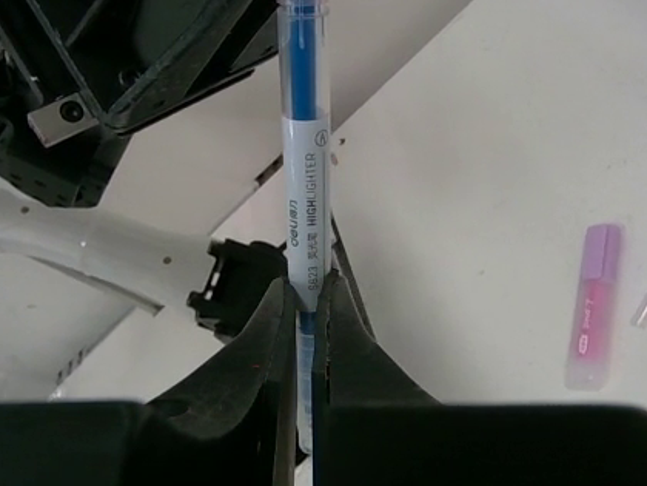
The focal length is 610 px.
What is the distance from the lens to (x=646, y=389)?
1.213 ft

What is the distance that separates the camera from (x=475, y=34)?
2.153 feet

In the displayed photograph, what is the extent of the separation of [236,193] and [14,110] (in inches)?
23.30

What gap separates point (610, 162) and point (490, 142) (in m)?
0.127

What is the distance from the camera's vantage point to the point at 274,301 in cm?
12.4

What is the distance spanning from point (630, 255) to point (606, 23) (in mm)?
236

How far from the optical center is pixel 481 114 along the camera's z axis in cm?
59.0

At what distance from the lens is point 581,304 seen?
419 millimetres

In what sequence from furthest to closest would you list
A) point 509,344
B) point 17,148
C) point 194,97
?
point 509,344 > point 17,148 > point 194,97

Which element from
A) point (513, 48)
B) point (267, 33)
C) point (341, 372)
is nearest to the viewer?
point (341, 372)

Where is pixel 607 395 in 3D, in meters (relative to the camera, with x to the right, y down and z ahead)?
(0.180, 0.096, 0.385)

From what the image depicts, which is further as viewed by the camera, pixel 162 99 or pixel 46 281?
pixel 46 281

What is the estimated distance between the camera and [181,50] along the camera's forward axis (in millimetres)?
129

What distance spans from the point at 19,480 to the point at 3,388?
1.152 meters

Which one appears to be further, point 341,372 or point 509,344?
point 509,344

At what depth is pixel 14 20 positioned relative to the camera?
166mm

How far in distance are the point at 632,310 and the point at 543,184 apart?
13.8 cm

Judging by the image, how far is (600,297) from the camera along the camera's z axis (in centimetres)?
40.8

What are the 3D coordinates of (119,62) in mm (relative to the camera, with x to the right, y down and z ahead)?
(-53, -47, 157)

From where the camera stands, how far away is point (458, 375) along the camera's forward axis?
0.473 metres

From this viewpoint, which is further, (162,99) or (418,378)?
(418,378)

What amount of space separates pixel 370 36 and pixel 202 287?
41.7 cm

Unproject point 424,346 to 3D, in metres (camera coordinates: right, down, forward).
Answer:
(0.084, 0.085, 0.510)
